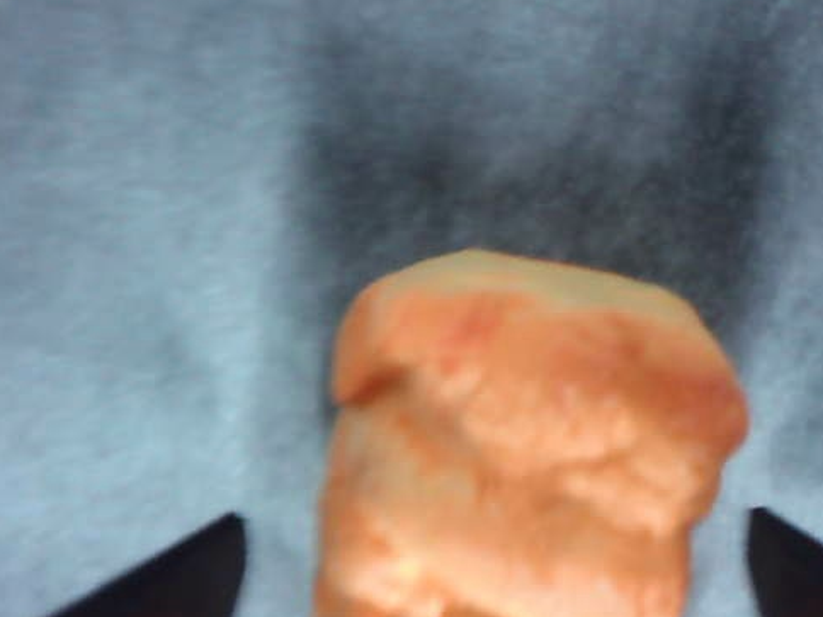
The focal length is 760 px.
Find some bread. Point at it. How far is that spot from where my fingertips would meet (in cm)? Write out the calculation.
Where the fingertips would meet: pixel (500, 535), depth ~ 12.3 cm
Bread: pixel (524, 524), depth ~ 9.0 cm
Forward = object depth - fingertip depth = 9.0 - 12.3 = -3.3 cm
Right of the fingertips ~ 0.3 cm
Down from the fingertips ~ -0.9 cm
Straight-line distance = sqrt(forward**2 + right**2 + down**2) = sqrt((-3.3)**2 + 0.3**2 + (-0.9)**2) = 3.4 cm
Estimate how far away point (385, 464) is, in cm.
9.4
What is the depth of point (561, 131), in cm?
12.1
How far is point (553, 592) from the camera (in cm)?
8.9
